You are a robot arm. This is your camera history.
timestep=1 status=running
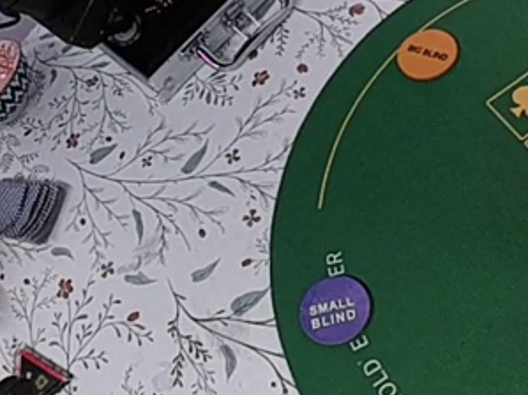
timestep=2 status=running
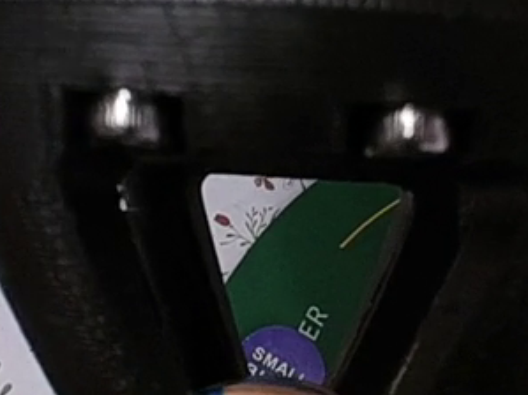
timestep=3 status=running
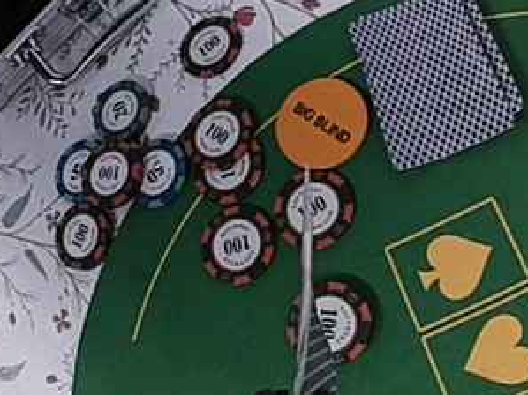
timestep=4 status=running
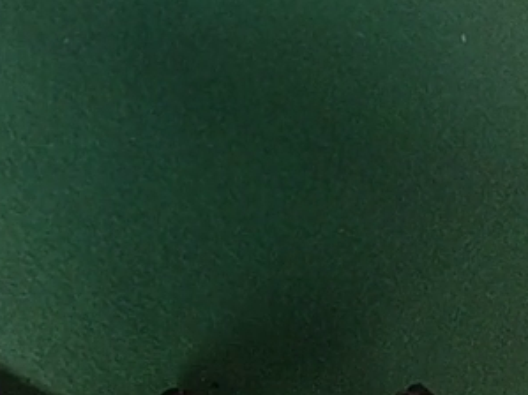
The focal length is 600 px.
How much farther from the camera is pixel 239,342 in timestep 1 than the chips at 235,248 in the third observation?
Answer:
10.5 cm.
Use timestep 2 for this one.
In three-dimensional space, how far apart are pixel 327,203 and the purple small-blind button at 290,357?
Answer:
8.9 cm.
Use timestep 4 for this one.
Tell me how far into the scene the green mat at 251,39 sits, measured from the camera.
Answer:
9.3 cm.
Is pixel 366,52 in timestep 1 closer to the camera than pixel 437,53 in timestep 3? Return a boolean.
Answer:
False
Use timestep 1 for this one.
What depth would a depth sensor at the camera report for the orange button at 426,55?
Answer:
44.9 cm.
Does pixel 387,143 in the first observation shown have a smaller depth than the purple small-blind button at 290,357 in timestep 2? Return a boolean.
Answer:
False
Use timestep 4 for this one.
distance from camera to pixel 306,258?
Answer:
10.0 cm.
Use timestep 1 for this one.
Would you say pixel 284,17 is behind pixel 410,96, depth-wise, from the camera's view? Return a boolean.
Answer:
True
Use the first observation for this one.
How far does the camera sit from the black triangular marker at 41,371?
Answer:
45.6 cm.
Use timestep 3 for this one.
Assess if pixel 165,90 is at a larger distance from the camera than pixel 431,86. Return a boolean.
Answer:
True
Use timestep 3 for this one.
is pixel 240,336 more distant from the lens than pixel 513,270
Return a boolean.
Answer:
True
